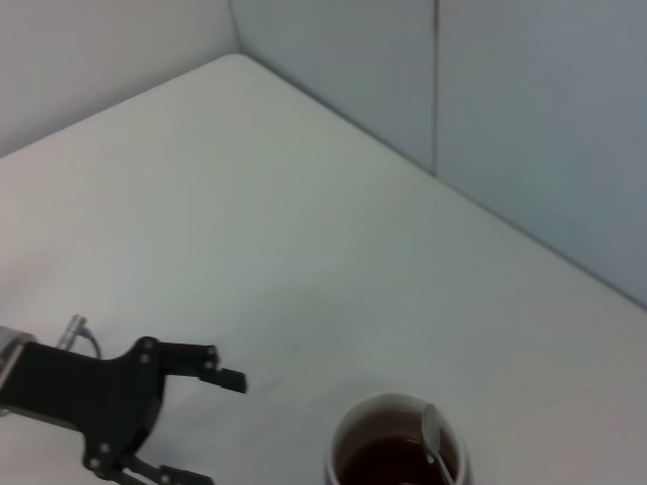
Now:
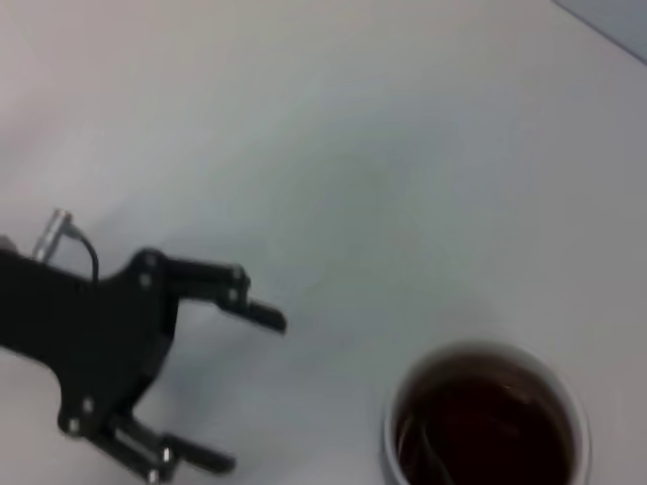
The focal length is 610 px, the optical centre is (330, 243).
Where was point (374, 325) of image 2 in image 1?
[311, 406]
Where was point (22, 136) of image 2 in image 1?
[22, 274]
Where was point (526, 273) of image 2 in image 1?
[422, 362]
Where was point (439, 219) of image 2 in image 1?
[358, 326]
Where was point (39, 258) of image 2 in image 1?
[62, 348]
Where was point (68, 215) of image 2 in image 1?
[83, 319]
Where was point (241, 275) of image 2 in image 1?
[214, 351]
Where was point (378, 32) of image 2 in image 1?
[310, 195]
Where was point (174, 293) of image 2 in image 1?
[165, 367]
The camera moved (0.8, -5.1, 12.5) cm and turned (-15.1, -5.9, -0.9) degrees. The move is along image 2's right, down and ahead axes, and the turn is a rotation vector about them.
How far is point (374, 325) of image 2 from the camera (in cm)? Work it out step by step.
In image 1: (311, 406)
Lens distortion: small
Corrected for the turn = (311, 406) rotated by (15.1, 5.9, 0.9) degrees = (373, 242)
Shift in y = 242 - 325 = -83 px
Pixels from centre = 242 - 243 = -1 px
Depth = (focal length * move down - pixels from centre * move ahead) / shift = (610 * (-5.1) - (-1) * 12.5) / (-83) = (-3111 - (-12.5)) / (-83) = -3098.5 / (-83) = 37.3 cm
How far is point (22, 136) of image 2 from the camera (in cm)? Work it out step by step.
In image 1: (22, 274)
Lens distortion: small
Corrected for the turn = (22, 274) rotated by (15.1, 5.9, 0.9) degrees = (92, 109)
Shift in x = 92 - 22 = 70 px
Pixels from centre = 92 - 330 = -238 px
Depth = (focal length * move right - pixels from centre * move ahead) / shift = (610 * 0.8 - (-238) * 12.5) / 70 = (488 - (-2975)) / 70 = 3463 / 70 = 49.5 cm
